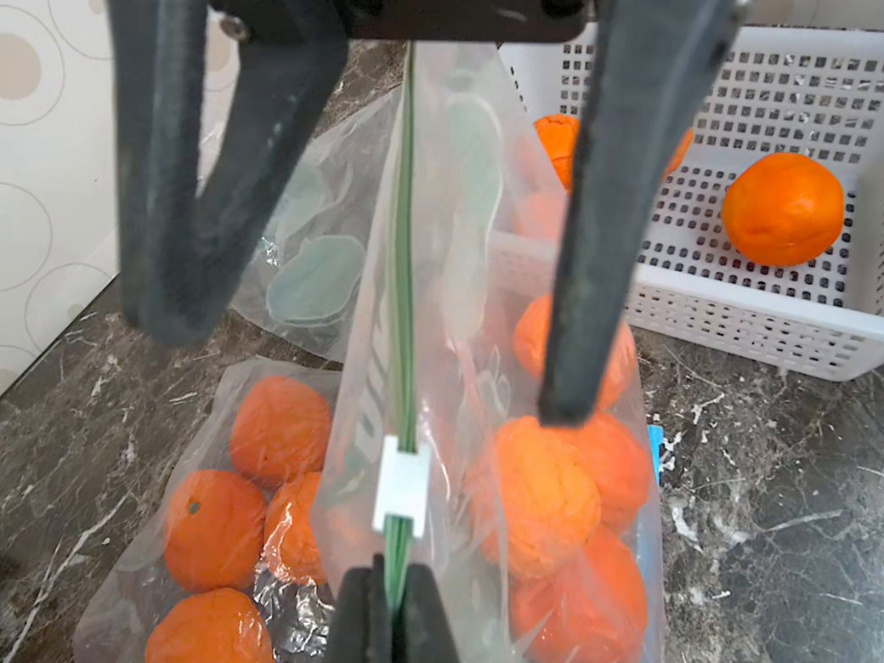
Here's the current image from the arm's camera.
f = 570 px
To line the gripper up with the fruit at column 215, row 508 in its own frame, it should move 11.0 cm to the left and 20.6 cm down.
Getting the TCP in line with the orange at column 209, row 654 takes 10.0 cm to the left and 23.8 cm down.
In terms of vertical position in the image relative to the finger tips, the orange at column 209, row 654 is further down.
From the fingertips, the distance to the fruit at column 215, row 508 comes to 30.7 cm.
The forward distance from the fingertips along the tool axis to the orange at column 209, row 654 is 13.2 cm.
